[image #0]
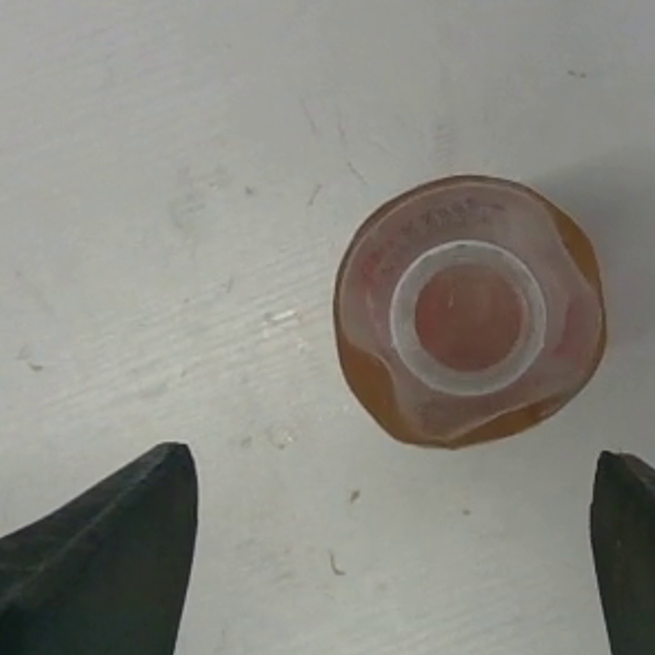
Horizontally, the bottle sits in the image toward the right.
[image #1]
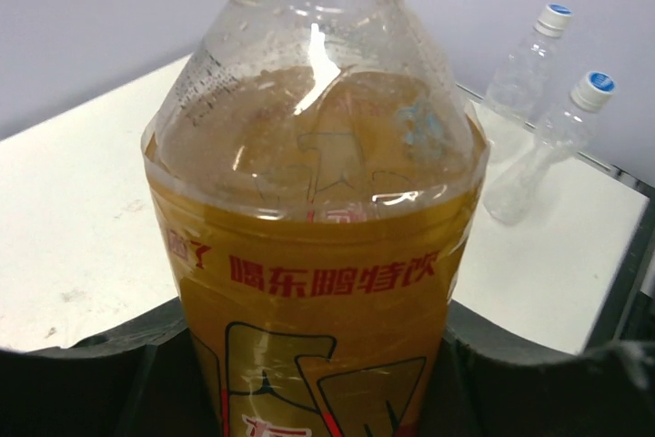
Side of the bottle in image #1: right.
